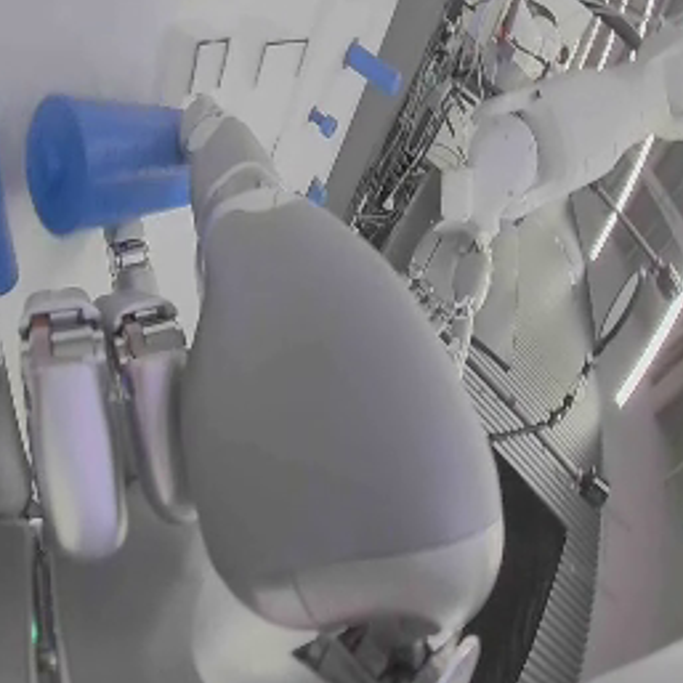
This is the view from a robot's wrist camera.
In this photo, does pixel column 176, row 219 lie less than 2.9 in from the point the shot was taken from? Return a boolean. False
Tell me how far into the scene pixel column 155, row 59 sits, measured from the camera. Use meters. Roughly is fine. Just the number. 0.10
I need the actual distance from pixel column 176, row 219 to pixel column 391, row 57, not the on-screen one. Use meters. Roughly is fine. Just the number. 0.34
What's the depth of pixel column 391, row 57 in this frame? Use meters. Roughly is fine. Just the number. 0.38
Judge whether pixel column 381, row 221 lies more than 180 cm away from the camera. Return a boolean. False
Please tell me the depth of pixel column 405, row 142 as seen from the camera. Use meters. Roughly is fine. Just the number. 0.72
